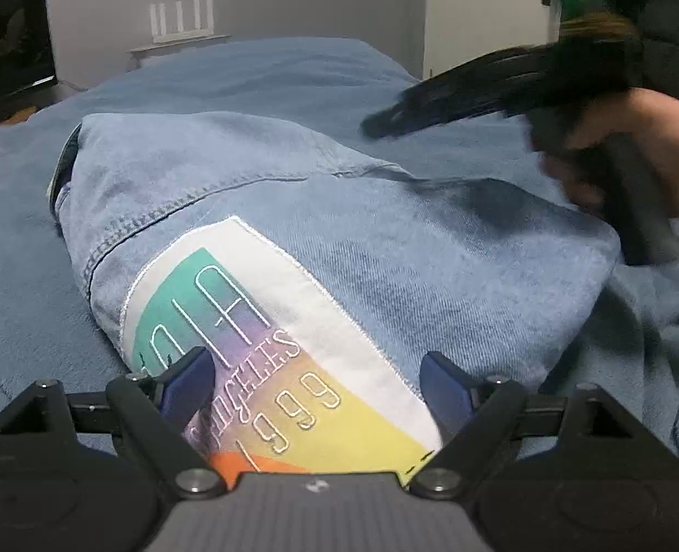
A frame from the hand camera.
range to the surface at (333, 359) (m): 0.14
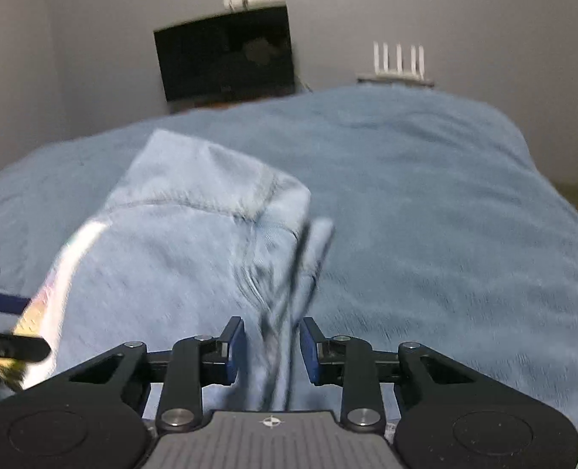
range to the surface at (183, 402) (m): 0.06
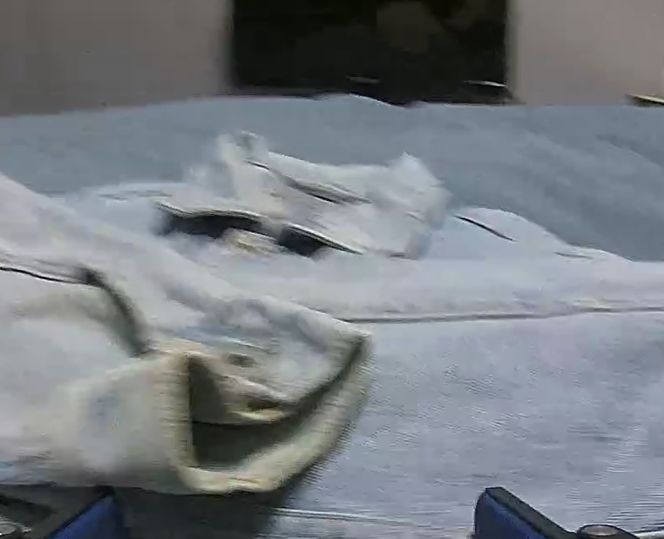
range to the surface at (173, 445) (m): 0.11
